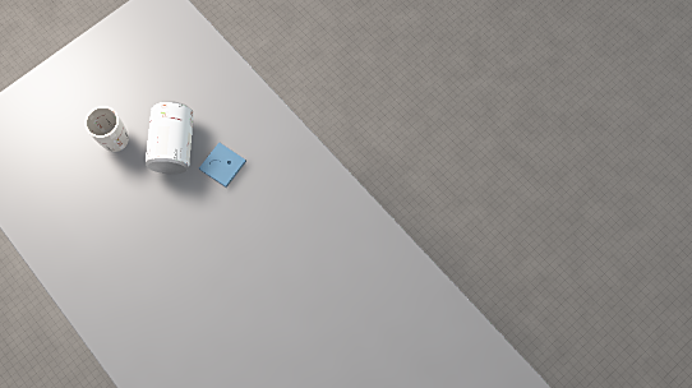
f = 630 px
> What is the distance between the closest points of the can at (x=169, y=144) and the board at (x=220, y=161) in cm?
around 1.9 cm
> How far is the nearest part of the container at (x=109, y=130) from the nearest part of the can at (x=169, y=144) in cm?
around 4.4 cm
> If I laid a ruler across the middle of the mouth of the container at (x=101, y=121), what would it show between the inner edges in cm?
around 5.2 cm
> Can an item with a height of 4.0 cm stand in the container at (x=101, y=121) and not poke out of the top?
yes
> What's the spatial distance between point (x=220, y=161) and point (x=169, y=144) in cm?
around 10.1 cm
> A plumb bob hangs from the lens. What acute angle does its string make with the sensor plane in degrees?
around 72°
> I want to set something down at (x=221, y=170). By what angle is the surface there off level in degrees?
around 7°
